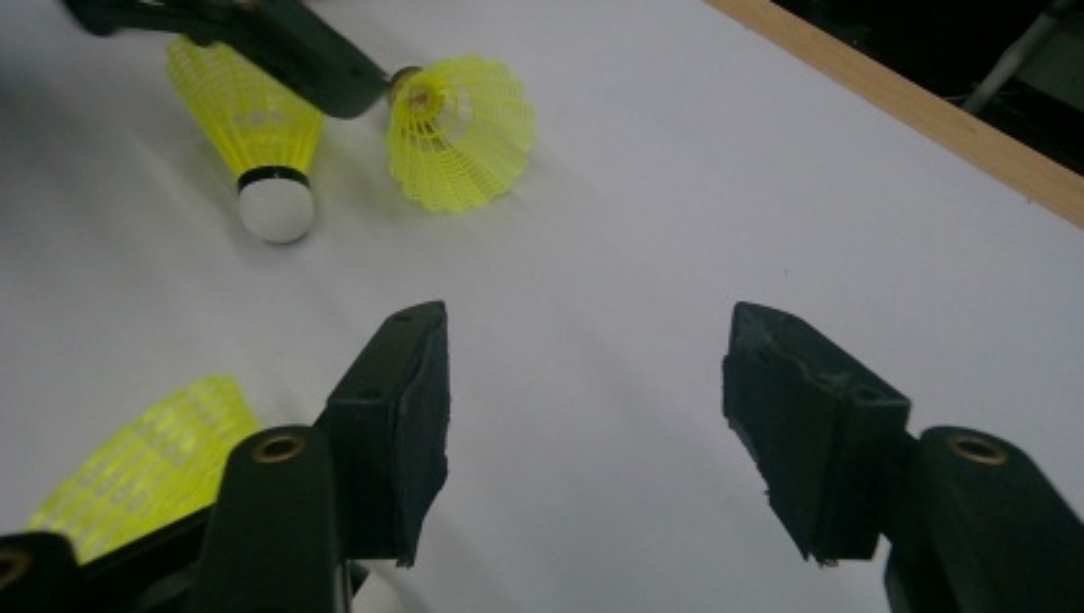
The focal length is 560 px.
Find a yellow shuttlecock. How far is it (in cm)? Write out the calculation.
Position in the image: (461, 134)
Edge pixels: (460, 60), (460, 210)
Apparent size = 210 − 60 = 150 px
Physical size ≈ 6.1 cm
Distance from the camera = focal length × physical size / apparent size = 560 × 6.1 / 150 = 22.8 cm
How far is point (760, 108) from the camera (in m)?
0.324
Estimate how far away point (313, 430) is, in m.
0.068
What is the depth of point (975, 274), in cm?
26.7
